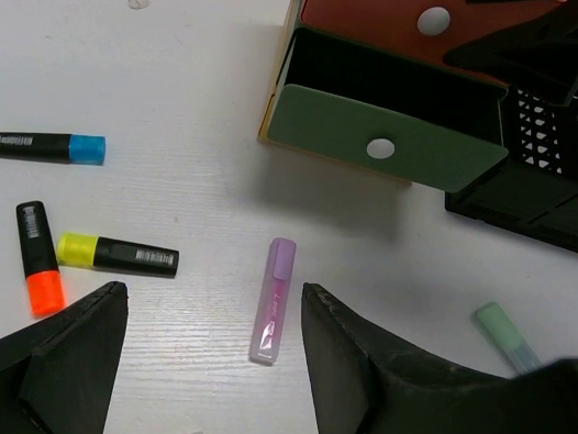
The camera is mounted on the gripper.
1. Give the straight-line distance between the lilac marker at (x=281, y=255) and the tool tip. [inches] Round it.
approximately 10 in
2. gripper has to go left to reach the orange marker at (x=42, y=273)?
yes
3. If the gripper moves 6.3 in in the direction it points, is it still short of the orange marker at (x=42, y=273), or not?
no
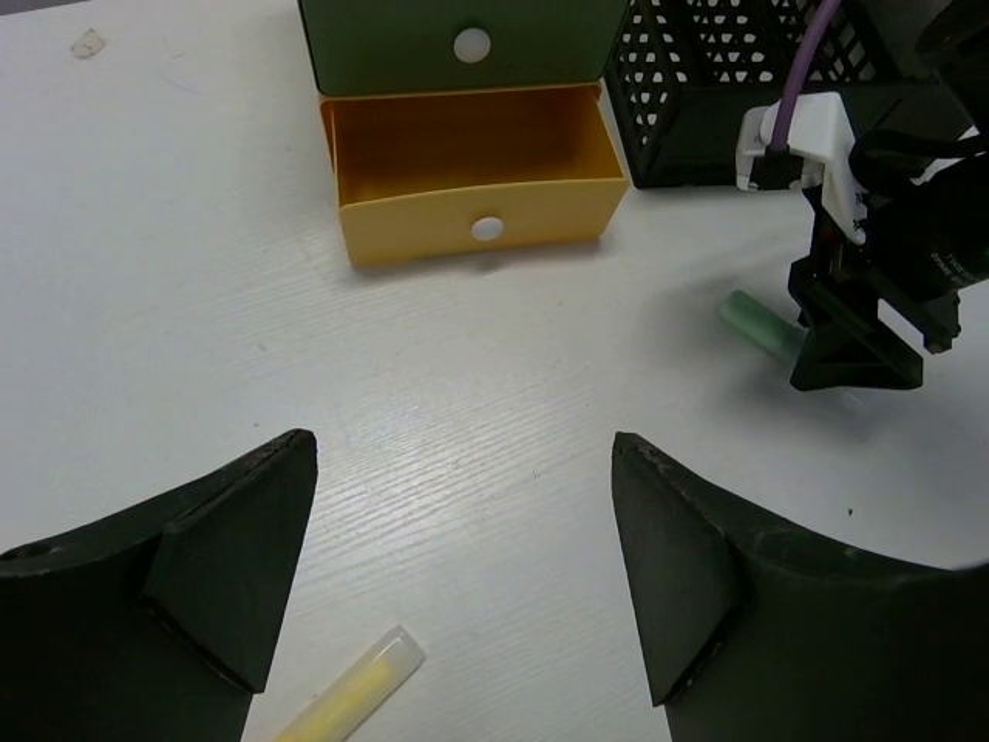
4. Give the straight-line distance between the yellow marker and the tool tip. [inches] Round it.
approximately 9 in
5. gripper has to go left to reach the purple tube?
no
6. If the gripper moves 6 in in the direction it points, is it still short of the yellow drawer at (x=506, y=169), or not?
yes
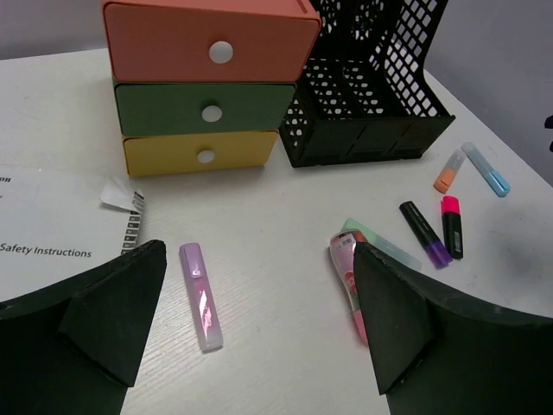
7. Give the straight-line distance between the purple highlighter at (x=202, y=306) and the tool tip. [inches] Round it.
approximately 9 in
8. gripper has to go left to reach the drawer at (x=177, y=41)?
yes
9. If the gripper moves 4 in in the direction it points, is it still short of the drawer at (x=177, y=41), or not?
yes
